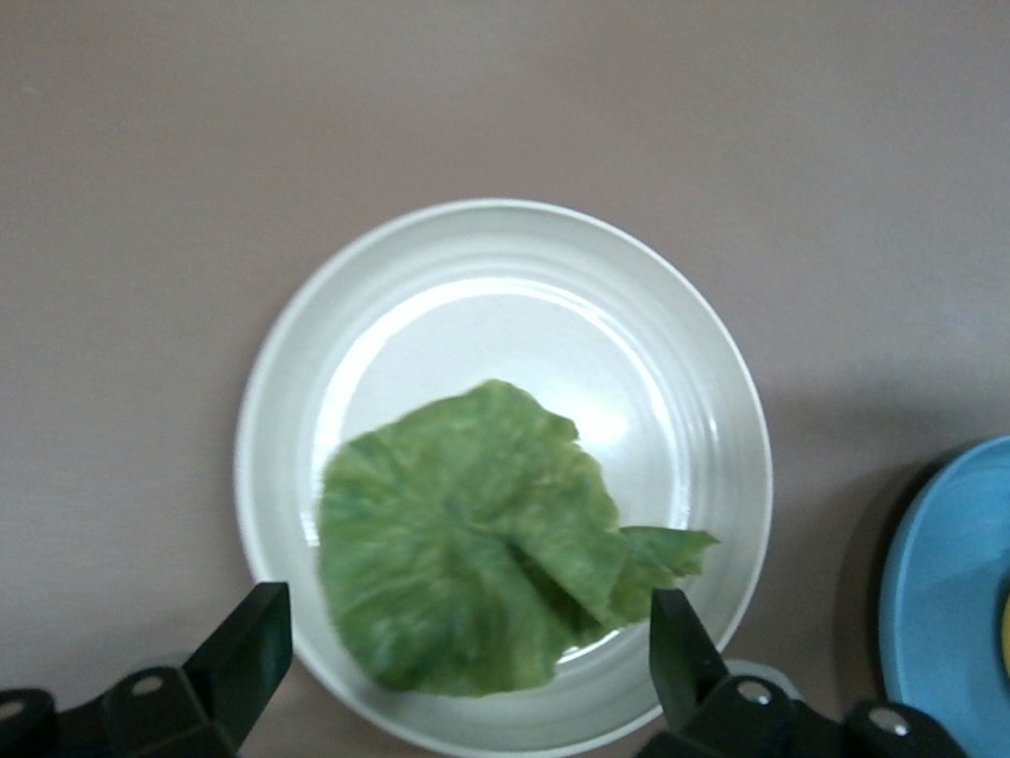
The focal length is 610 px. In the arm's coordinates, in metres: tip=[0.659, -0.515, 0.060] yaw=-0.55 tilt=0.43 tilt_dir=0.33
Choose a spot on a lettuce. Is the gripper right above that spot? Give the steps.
Lettuce: at (464, 545)
Going straight down, the gripper lands at: (439, 600)
Gap right in the picture: about 0.007 m
Gap up in the picture: about 0.019 m
Picture right, in the arm's axes = (cos(yaw), sin(yaw)) = (cos(-0.55), sin(-0.55)) = (0.853, -0.523)
Picture up, in the arm's axes = (-sin(yaw), cos(yaw)) = (0.523, 0.853)
Move = gap right * picture right + gap up * picture up = 0.007 * (0.853, -0.523) + 0.019 * (0.523, 0.853) = (0.016, 0.013) m
Goal = tip + move = (0.659, -0.515) + (0.016, 0.013) = (0.675, -0.502) m
Distance to move = sqrt(0.016^2 + 0.013^2) = 0.021 m
Lined up (within 0.02 m)? 0.021 >= 0.02, so no
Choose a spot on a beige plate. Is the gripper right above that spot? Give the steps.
Beige plate: at (475, 283)
Going straight down, the gripper lands at: (439, 600)
Gap right in the picture: about 0.013 m
Gap up in the picture: about 0.120 m
Picture right, in the arm's axes = (cos(yaw), sin(yaw)) = (cos(-0.55), sin(-0.55)) = (0.853, -0.523)
Picture up, in the arm's axes = (-sin(yaw), cos(yaw)) = (0.523, 0.853)
Move = gap right * picture right + gap up * picture up = 0.013 * (0.853, -0.523) + 0.120 * (0.523, 0.853) = (0.074, 0.096) m
Goal = tip + move = (0.659, -0.515) + (0.074, 0.096) = (0.733, -0.419) m
Distance to move = sqrt(0.074^2 + 0.096^2) = 0.121 m
Lined up (within 0.02 m)? 0.121 >= 0.02, so no
